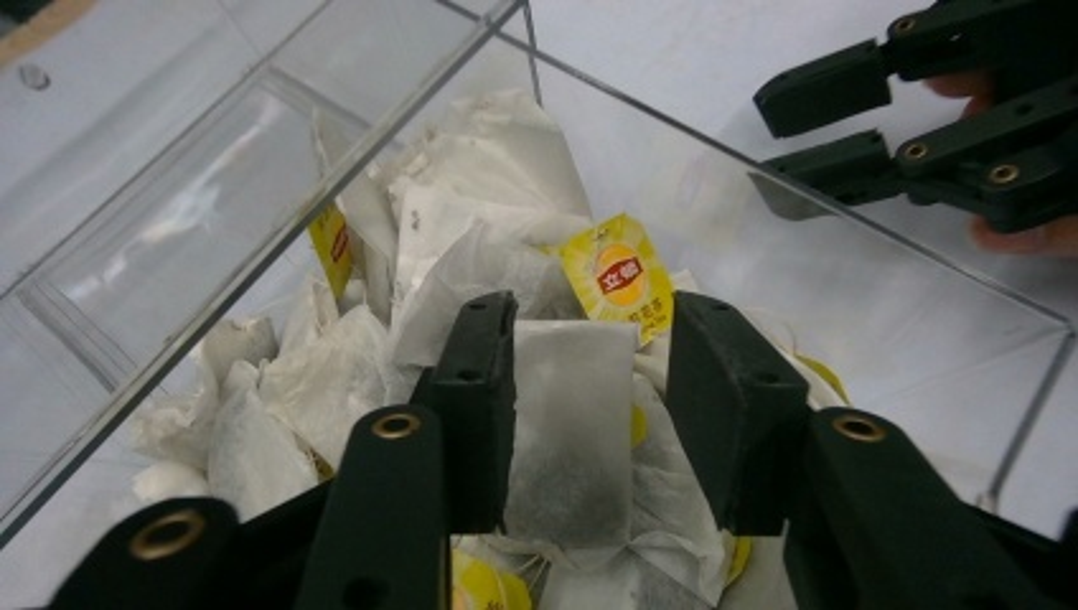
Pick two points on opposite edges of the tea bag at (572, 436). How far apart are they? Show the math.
Real size ≈ 4.8 cm
Edge pixels: (566, 547), (579, 321)
Size in pixels = √((579 − 566)² + (547 − 321)²) = 226 px
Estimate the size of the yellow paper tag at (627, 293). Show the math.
Real size ≈ 3.1 cm
Edge pixels: (593, 229), (650, 337)
Size in pixels = √((650 − 593)² + (337 − 229)²) = 122 px
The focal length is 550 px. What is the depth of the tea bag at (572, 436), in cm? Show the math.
Depth = focal length × real size / size in pixels = 550 × 4.8 / 226 = 11.7 cm
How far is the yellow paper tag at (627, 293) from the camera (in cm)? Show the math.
Depth = focal length × real size / size in pixels = 550 × 3.1 / 122 = 14.0 cm
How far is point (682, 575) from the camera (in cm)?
12.1
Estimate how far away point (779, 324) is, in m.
0.138
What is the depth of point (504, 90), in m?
0.139
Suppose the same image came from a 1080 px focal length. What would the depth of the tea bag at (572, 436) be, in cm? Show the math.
Depth = focal length × real size / size in pixels = 1080 × 4.8 / 226 = 22.9 cm
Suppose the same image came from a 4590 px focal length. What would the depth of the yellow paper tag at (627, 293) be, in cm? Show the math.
Depth = focal length × real size / size in pixels = 4590 × 3.1 / 122 = 116.6 cm
